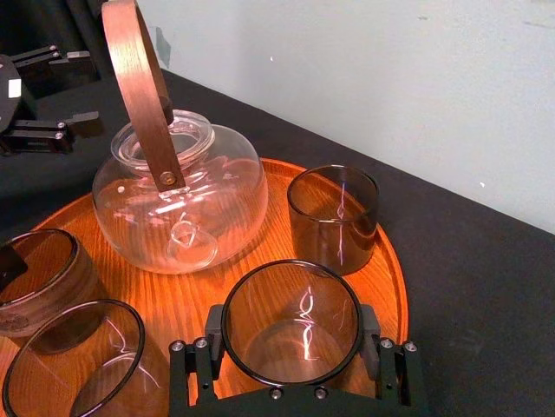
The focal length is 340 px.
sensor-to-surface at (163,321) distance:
24 centimetres
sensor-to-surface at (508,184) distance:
29 centimetres
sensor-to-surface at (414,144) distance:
35 centimetres
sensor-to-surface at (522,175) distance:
28 centimetres
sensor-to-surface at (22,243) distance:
24 centimetres
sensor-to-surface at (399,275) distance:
24 centimetres
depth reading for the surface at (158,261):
25 centimetres
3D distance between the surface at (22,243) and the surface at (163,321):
12 centimetres
